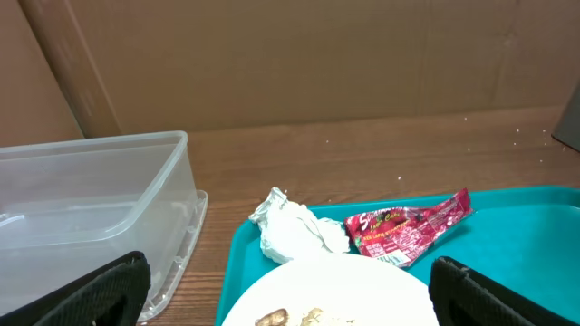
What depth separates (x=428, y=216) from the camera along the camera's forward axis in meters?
0.306

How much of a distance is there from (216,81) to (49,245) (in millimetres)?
439

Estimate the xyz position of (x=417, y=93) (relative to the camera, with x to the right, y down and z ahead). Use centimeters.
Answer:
(24.7, -13.8, 57.3)

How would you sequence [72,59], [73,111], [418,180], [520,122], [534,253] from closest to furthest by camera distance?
[534,253], [418,180], [520,122], [72,59], [73,111]

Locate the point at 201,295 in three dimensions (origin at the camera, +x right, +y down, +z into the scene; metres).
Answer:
(-0.086, 0.127, 0.282)

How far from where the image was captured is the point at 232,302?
26.3 cm

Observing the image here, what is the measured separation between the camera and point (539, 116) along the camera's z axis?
538 millimetres

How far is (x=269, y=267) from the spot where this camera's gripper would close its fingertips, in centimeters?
21.6

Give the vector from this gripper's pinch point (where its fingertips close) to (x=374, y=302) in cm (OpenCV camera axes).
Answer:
(7.0, 8.1, 14.7)

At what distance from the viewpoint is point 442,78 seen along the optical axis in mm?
555

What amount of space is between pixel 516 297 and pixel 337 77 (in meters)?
0.541

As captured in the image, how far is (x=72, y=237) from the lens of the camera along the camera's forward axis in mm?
214

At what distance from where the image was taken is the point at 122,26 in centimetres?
54.7

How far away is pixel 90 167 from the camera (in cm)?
39.3

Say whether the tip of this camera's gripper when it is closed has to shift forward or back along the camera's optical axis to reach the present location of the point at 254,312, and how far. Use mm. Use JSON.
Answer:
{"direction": "forward", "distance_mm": 147}

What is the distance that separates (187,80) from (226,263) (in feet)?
1.366

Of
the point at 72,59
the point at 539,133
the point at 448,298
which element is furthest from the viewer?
the point at 72,59

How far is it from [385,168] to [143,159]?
0.338 m

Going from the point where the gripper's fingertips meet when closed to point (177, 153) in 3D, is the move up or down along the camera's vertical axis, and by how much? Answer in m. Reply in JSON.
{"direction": "up", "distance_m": 0.045}

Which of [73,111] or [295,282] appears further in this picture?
[73,111]

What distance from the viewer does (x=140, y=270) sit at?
0.090 m

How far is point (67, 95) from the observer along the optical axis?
628 millimetres

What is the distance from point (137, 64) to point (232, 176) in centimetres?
32.6

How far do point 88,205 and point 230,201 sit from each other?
211 mm

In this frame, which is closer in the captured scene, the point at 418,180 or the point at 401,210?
the point at 401,210

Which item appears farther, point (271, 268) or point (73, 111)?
point (73, 111)

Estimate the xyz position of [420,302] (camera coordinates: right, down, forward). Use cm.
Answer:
(10.2, 10.9, 23.1)
